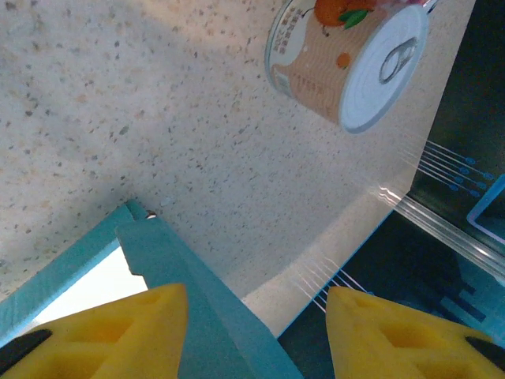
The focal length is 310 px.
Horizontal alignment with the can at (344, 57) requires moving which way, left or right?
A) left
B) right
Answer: B
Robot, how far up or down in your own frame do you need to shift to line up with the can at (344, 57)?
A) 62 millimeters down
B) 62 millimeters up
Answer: B
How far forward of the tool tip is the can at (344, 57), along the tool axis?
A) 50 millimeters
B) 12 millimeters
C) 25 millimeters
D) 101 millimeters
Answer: D
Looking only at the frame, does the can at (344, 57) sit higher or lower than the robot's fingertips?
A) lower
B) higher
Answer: B
